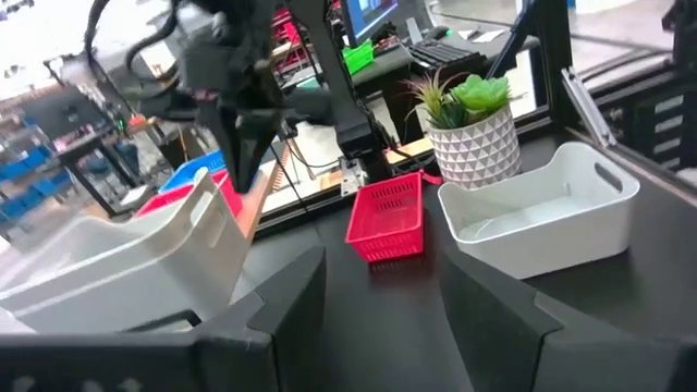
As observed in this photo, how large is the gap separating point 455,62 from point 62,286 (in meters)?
0.92

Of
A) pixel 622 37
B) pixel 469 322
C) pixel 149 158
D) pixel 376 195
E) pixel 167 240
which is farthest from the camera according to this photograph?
pixel 149 158

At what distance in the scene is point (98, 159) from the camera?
3.56 metres

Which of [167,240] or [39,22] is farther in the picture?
[39,22]

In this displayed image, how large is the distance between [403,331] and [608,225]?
0.25 m

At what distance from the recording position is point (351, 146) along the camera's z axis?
651 mm

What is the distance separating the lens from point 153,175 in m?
3.87

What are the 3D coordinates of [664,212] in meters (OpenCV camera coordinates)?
(0.372, 0.016, 0.414)

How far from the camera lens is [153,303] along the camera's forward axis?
1.004 ft

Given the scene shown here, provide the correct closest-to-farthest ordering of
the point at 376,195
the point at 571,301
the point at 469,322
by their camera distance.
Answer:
the point at 469,322, the point at 571,301, the point at 376,195

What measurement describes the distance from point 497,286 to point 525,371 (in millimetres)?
18

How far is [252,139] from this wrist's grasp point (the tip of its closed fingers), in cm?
26.4

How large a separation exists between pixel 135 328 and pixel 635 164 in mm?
652

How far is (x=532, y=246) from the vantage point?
0.38 meters

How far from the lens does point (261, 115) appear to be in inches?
13.10

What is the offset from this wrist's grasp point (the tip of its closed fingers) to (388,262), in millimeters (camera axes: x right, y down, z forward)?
(45, 76, 419)

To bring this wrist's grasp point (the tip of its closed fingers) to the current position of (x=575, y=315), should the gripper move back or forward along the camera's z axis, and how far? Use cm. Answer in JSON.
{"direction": "back", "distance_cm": 4.6}

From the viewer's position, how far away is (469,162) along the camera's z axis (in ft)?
1.77

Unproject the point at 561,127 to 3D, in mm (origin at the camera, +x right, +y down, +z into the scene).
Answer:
(385, -131, 643)

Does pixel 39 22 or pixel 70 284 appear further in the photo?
pixel 39 22

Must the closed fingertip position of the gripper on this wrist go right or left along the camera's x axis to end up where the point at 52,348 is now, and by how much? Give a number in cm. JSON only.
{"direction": "left", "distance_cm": 4.0}

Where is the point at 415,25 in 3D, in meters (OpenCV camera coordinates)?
(0.585, -1.591, 3.213)

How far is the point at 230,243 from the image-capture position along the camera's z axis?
0.38 meters

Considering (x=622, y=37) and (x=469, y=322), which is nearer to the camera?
(x=469, y=322)

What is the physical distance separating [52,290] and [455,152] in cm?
50.5

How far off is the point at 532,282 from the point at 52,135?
417.7 centimetres

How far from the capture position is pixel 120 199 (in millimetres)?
3808
